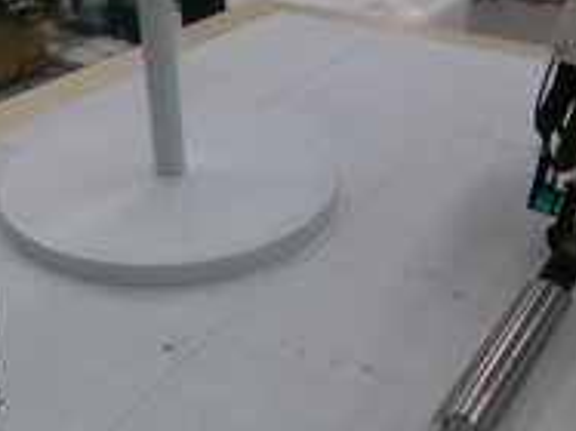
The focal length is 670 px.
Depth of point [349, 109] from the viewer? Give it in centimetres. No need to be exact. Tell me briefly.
54 centimeters or so.
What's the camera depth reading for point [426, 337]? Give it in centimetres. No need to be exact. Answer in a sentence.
Its depth is about 31 centimeters.
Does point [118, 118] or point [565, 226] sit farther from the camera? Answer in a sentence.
It would be point [118, 118].
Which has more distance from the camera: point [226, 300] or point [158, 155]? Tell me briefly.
Farther: point [158, 155]
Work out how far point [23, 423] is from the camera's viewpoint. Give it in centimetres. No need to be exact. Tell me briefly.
Around 26 centimeters.
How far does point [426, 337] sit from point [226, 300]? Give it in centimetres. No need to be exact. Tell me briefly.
Around 10 centimeters.
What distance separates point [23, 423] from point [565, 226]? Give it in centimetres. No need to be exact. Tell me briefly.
About 28 centimeters.
